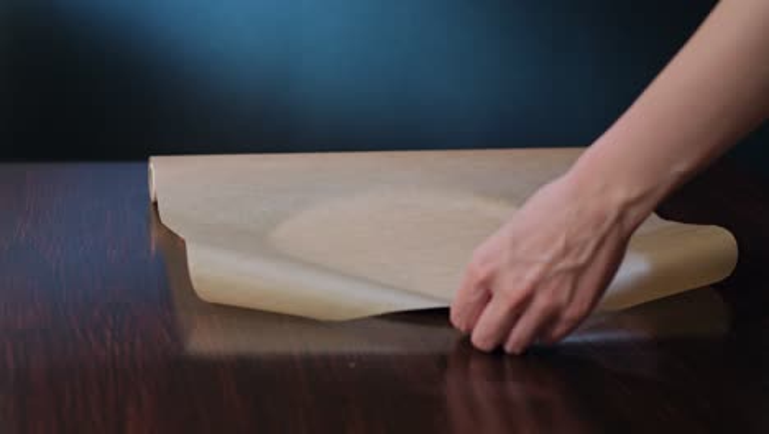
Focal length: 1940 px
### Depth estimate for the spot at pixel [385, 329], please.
About 48.1 in from the camera.

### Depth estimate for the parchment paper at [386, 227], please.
About 55.0 in from the camera.

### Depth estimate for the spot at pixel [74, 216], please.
About 56.7 in from the camera.

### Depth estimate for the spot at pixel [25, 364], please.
About 45.3 in from the camera.

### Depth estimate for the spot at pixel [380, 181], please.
About 59.2 in from the camera.

